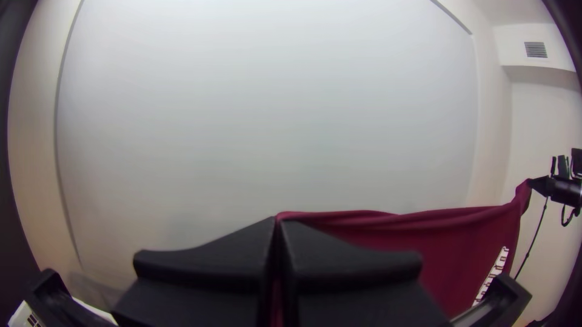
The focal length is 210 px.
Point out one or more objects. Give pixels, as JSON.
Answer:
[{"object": "shirt", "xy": [388, 227]}]

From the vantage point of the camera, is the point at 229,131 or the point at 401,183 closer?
the point at 229,131

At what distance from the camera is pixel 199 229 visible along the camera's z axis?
1.868 feet

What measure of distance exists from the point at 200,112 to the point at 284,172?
27.6cm

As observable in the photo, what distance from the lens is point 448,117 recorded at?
25.84 inches

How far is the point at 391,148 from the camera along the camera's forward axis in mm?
624

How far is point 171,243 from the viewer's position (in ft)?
1.84

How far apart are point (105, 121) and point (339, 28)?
2.466ft

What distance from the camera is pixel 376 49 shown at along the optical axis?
0.54m

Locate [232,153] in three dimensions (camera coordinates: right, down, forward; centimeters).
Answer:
(-11.5, -3.7, 54.1)

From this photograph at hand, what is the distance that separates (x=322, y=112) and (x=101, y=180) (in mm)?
705

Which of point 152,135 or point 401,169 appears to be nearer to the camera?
point 152,135

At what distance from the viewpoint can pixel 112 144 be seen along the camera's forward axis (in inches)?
18.57

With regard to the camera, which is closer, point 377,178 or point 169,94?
point 169,94

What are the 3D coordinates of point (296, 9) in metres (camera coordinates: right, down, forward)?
(0.059, -0.457, 0.479)

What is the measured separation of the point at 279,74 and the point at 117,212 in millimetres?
640

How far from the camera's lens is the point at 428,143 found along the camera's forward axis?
0.66 m

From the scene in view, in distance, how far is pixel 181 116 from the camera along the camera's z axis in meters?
0.50
